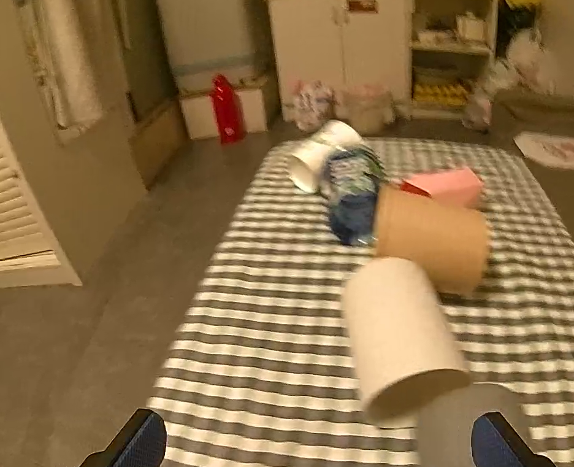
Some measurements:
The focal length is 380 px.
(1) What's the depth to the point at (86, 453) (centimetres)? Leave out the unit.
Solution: 71.8
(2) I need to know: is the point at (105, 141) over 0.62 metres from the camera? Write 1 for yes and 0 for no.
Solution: 1
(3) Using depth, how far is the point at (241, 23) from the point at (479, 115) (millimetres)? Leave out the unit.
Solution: 1352
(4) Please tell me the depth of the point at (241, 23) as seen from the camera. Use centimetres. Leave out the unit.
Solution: 174.1
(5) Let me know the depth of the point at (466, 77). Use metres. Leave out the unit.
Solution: 1.961
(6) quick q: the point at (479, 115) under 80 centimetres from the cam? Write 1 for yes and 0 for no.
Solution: 0
